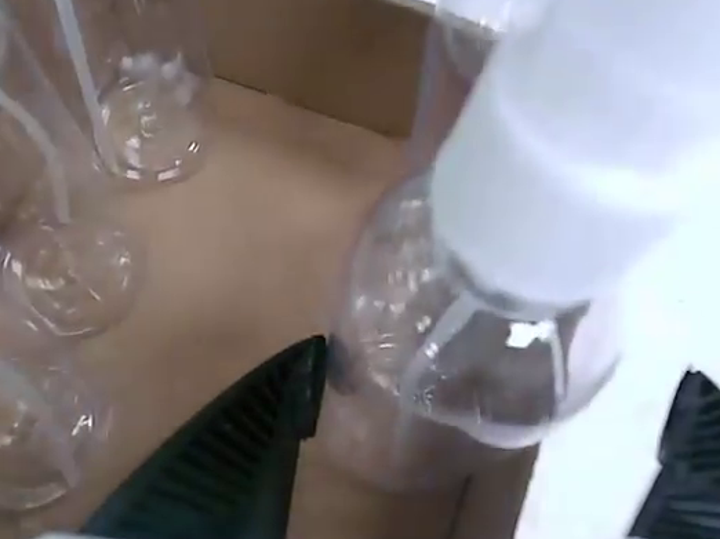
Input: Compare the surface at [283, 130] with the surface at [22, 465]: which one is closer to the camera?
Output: surface at [22, 465]
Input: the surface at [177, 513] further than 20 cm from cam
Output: no
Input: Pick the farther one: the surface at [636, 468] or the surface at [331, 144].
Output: surface at [331, 144]
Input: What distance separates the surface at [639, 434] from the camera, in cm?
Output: 17.2
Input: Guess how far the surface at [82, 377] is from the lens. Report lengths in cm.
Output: 17.8
